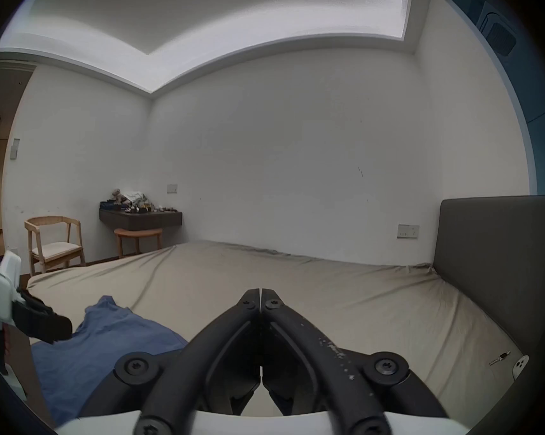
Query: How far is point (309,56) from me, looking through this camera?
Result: roughly 3.9 ft
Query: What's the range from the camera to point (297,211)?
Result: roughly 4.4 ft
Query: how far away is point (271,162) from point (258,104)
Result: roughly 1.9 ft
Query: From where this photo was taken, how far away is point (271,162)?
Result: roughly 4.5 ft
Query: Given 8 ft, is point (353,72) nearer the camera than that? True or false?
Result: true
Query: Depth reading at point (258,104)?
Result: roughly 4.5 ft
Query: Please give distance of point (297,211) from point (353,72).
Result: roughly 4.2 ft
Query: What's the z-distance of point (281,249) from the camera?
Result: roughly 4.6 ft
